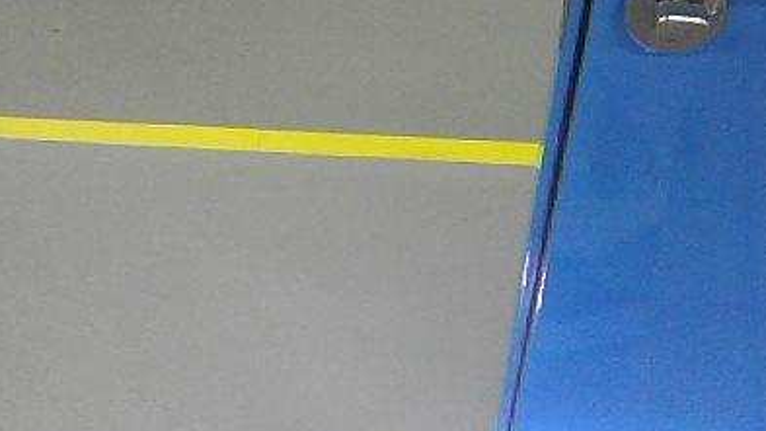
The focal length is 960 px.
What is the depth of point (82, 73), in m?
1.94
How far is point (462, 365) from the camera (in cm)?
145.8
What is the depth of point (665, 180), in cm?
63.1
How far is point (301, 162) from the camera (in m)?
1.72
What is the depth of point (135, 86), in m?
1.86
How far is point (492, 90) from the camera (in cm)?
182.4
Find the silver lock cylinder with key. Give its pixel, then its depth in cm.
(690, 2), 50.5 cm
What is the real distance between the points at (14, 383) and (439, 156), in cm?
80.0
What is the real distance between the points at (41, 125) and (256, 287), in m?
0.58
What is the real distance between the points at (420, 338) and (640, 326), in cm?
75.9
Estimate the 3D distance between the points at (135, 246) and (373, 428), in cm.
51.9
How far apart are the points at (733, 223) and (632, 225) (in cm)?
6.8
